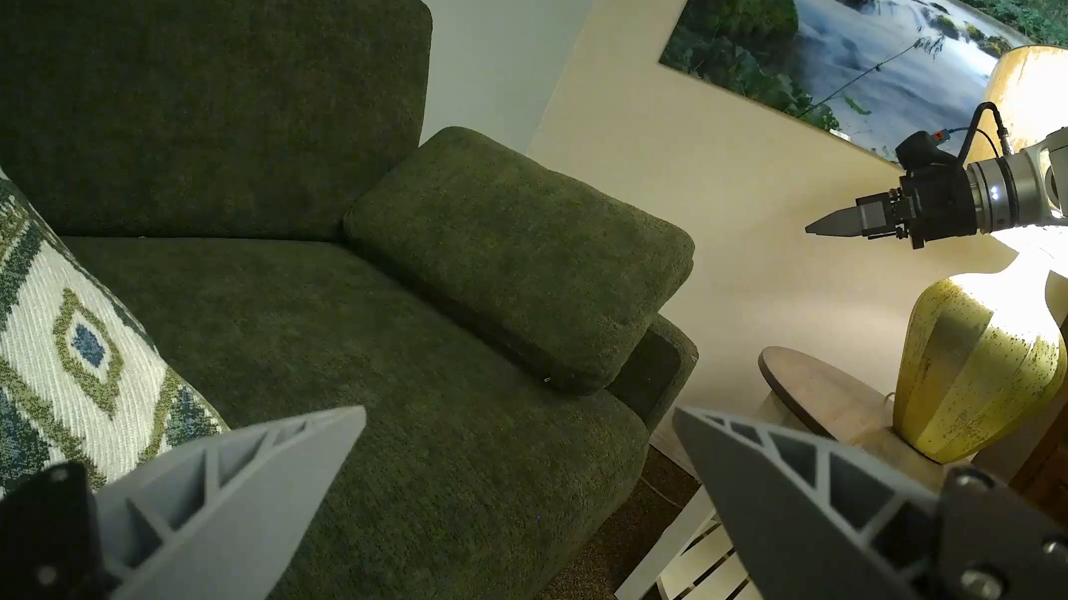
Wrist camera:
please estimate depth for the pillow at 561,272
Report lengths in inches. 24.2
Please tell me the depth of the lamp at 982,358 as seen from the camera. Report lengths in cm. 66.7
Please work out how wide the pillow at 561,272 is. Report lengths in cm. 25.8
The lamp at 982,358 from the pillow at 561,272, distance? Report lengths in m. 0.716
